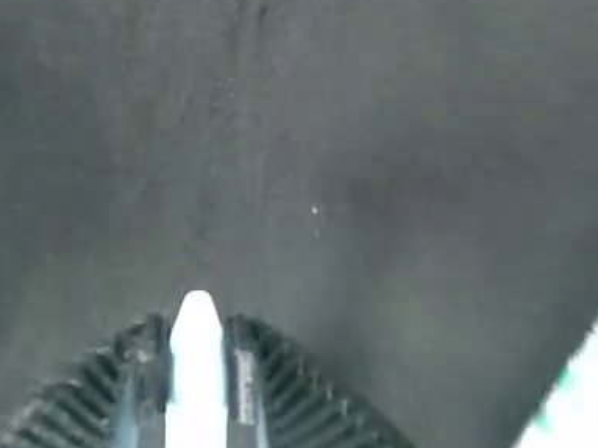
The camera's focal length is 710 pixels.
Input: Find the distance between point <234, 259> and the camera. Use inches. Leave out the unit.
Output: 7
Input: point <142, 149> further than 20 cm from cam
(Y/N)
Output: N
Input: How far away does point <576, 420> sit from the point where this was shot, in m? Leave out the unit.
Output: 0.18
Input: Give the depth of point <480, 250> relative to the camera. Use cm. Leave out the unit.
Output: 17
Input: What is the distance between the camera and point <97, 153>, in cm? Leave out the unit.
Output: 16
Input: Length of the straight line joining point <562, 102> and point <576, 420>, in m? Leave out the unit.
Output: 0.08
